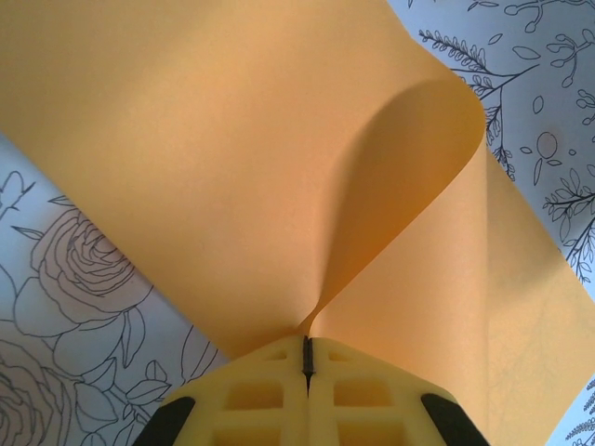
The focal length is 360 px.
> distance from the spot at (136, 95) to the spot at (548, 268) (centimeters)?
13.5
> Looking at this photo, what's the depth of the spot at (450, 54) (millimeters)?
110
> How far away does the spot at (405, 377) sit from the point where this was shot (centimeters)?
6.9
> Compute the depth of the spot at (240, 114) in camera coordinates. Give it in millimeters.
89
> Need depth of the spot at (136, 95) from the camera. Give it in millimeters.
81
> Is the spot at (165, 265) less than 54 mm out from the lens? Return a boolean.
false
